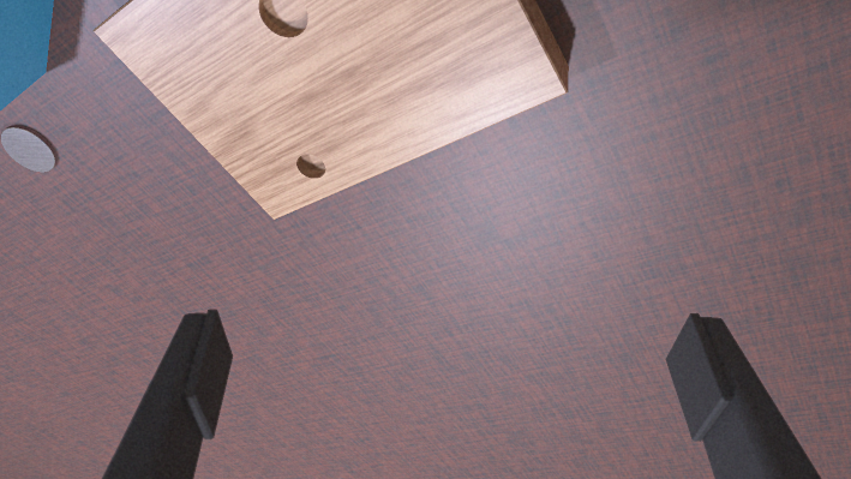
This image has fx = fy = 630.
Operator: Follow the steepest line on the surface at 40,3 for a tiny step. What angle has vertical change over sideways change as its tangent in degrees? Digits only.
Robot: 90
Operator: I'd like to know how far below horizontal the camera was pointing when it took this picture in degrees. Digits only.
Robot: 45
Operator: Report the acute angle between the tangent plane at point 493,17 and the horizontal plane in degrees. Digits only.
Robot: 0
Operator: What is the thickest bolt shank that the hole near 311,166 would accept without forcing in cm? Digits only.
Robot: 1.0
